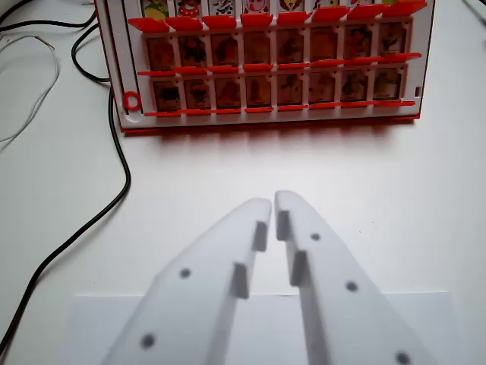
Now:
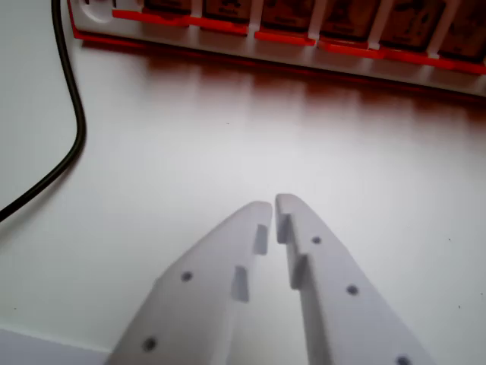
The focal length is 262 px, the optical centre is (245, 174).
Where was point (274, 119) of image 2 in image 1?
[236, 153]
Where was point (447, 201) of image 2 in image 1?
[347, 178]
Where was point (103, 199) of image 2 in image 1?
[141, 214]
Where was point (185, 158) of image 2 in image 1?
[187, 183]
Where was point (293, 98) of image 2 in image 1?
[245, 141]
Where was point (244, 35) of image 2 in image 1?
[211, 113]
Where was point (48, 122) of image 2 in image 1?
[107, 178]
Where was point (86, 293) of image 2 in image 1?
[134, 269]
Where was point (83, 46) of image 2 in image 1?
[125, 136]
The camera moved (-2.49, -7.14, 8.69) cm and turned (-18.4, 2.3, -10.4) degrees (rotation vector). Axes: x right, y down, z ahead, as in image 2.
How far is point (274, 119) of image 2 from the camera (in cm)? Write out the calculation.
Same point in image 1: (236, 153)
Lens distortion: small
Corrected for the turn = (236, 153) rotated by (18.4, -2.3, 10.4) degrees = (237, 61)
Shift in y = 61 - 119 = -58 px
Pixels from centre = 61 - 174 = -113 px
Depth = (focal length * move down - pixels from centre * move ahead) / shift = (262 * (-7.14) - (-113) * 8.69) / (-58) = (-1870.68 - (-981.97)) / (-58) = -888.71 / (-58) = 15.3 cm
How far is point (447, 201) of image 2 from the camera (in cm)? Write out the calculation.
Same point in image 1: (347, 178)
Lens distortion: small
Corrected for the turn = (347, 178) rotated by (18.4, -2.3, 10.4) degrees = (344, 111)
Shift in x = 344 - 447 = -103 px
Pixels from centre = 344 - 245 = 99 px
Depth = (focal length * move right - pixels from centre * move ahead) / shift = (262 * (-2.49) - 99 * 8.69) / (-103) = (-652.38 - 860.31) / (-103) = -1512.69 / (-103) = 14.7 cm
